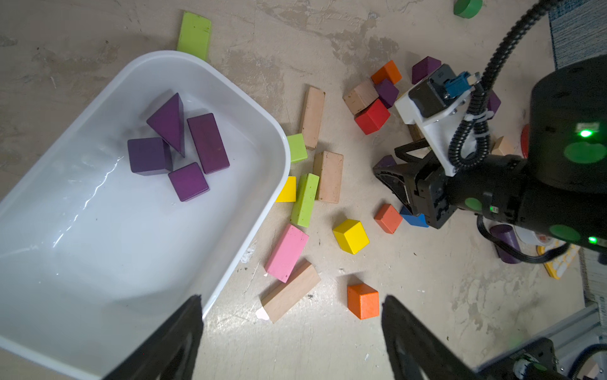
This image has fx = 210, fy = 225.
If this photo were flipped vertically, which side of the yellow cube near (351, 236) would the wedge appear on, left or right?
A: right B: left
B

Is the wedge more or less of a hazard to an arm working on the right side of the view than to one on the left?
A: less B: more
A

